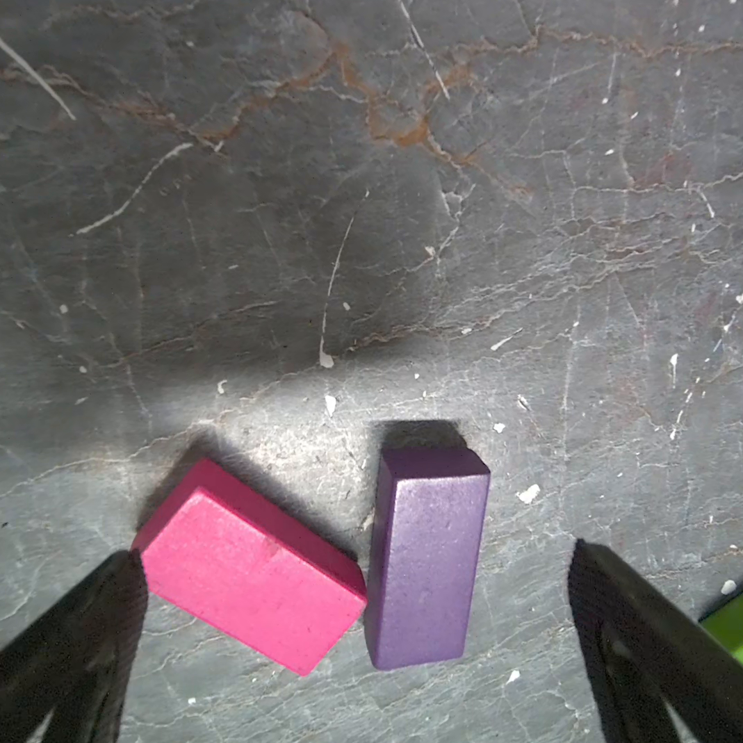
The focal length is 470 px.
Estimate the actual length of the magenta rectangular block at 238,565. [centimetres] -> about 6.2 centimetres
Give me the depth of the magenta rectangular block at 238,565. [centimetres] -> about 11.9 centimetres
